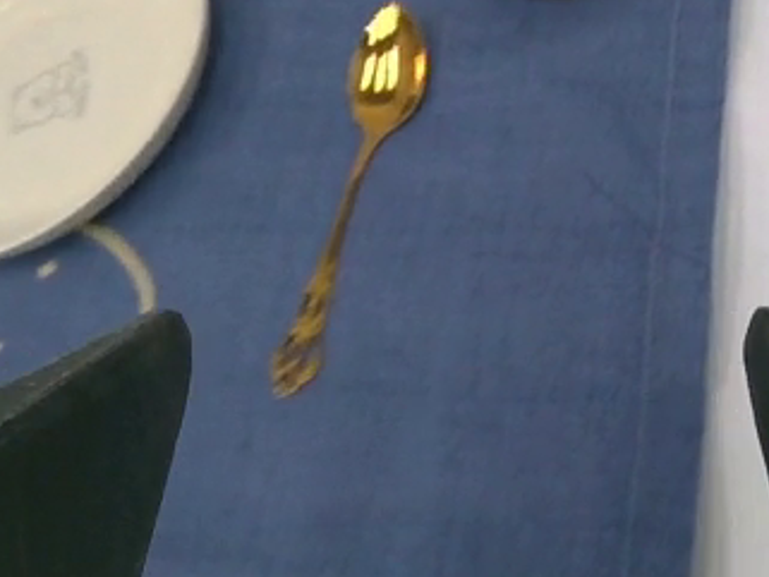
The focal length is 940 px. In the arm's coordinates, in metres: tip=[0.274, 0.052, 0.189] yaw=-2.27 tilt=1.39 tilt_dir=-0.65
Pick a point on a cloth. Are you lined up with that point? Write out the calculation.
Cloth: at (480, 475)
Spot straight below the gripper: (631, 527)
Error right in the picture: about -0.049 m
Error up in the picture: about 0.019 m
Picture right, in the arm's axes = (cos(yaw), sin(yaw)) = (cos(-2.27), sin(-2.27)) = (-0.644, -0.765)
Picture up, in the arm's axes = (-sin(yaw), cos(yaw)) = (0.765, -0.644)
Move = error right * picture right + error up * picture up = -0.049 * (-0.644, -0.765) + 0.019 * (0.765, -0.644) = (0.046, 0.025) m
New position = tip + move = (0.274, 0.052) + (0.046, 0.025) = (0.320, 0.077) m
Length of the move = sqrt(0.046^2 + 0.025^2) = 0.052 m
Lined up (within 0.02 m)? 0.052 >= 0.02, so no
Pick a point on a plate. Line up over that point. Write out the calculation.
Plate: at (27, 84)
Spot straight below the gripper: (631, 527)
Error right in the picture: about -0.280 m
Error up in the picture: about 0.223 m
Picture right, in the arm's axes = (cos(yaw), sin(yaw)) = (cos(-2.27), sin(-2.27)) = (-0.644, -0.765)
Picture up, in the arm's axes = (-sin(yaw), cos(yaw)) = (0.765, -0.644)
Move = error right * picture right + error up * picture up = -0.280 * (-0.644, -0.765) + 0.223 * (0.765, -0.644) = (0.351, 0.071) m
New position = tip + move = (0.274, 0.052) + (0.351, 0.071) = (0.625, 0.123) m
Length of the move = sqrt(0.351^2 + 0.071^2) = 0.358 m
Lined up before moving (within 0.02 m)? 0.358 >= 0.02, so no
